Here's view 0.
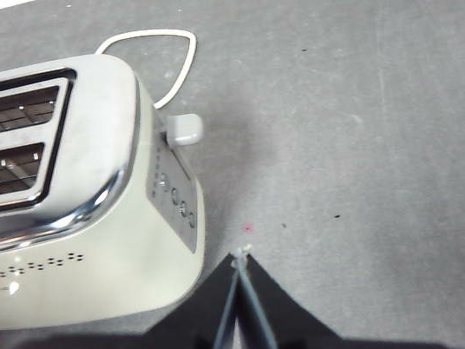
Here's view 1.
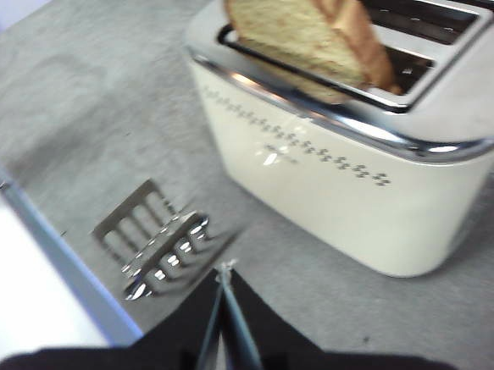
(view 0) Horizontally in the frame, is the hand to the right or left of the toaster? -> right
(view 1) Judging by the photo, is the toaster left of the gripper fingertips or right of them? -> right
